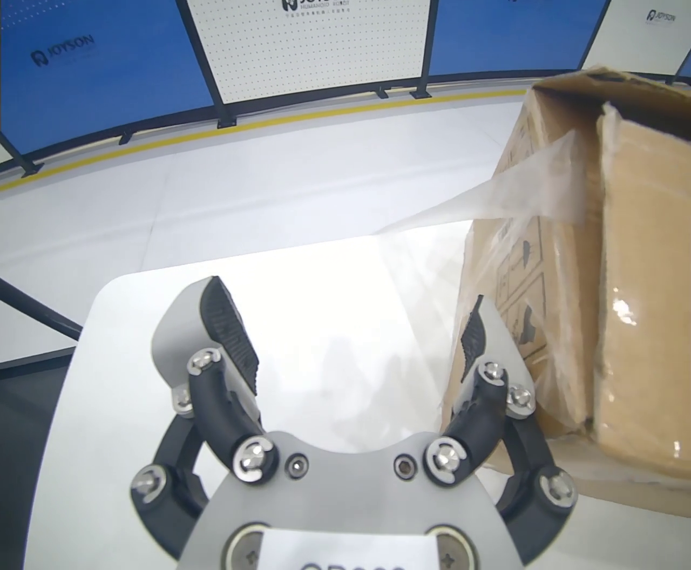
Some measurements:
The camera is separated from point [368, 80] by 1.8m.
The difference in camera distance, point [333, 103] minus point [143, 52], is 0.6m.
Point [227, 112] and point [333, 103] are 0.8m apart.
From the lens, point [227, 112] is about 1.8m away.
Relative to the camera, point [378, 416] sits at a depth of 0.2m.
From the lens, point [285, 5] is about 1.4m away.
